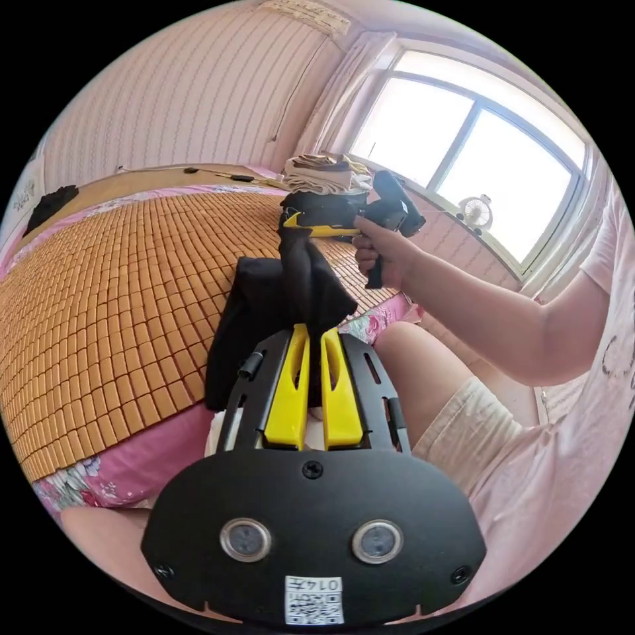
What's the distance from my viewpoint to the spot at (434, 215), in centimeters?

129.0 cm from the camera.

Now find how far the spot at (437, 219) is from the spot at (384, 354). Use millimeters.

It comes to 1566 mm.

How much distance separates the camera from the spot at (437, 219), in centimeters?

Close to 128.7 cm.

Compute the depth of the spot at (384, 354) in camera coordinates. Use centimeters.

I'd say 43.9 cm.

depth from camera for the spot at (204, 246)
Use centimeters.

About 44.3 cm from the camera.

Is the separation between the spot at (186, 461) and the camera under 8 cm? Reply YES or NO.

NO

